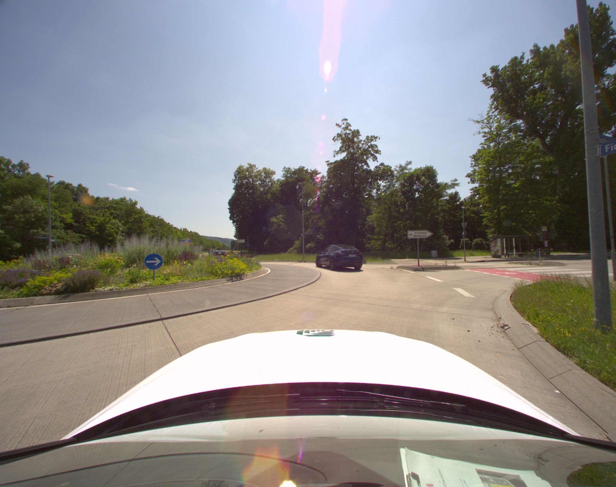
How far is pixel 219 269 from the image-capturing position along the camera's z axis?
383 inches

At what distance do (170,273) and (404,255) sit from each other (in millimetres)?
24585

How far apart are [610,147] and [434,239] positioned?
29.3m

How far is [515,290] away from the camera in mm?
5742

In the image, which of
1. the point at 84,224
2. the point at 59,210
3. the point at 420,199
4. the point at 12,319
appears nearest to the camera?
the point at 12,319

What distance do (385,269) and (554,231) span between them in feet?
124

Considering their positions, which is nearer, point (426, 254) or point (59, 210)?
point (426, 254)

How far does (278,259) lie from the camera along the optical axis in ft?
87.9

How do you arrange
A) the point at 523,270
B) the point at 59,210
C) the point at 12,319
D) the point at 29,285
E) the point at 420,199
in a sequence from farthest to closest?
the point at 59,210 > the point at 420,199 > the point at 523,270 > the point at 29,285 > the point at 12,319

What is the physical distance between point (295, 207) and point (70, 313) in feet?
173

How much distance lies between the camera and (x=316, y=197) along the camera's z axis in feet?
149

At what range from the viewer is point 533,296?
5.76m

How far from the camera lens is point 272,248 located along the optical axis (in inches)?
1925

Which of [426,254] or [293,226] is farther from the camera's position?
[293,226]

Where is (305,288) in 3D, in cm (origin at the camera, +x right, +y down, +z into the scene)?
(-24, 158, 791)

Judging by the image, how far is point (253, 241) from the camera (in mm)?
57710

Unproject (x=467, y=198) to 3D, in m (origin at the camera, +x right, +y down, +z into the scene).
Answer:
(33.23, -9.26, 49.37)

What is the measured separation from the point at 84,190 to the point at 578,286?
7191 cm

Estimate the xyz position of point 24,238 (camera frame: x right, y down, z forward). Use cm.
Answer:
(-4056, -55, 3243)

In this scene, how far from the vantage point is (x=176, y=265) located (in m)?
10.3

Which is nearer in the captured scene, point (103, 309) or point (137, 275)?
point (103, 309)

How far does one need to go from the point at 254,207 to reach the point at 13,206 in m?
35.0

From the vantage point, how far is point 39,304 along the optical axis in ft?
19.2
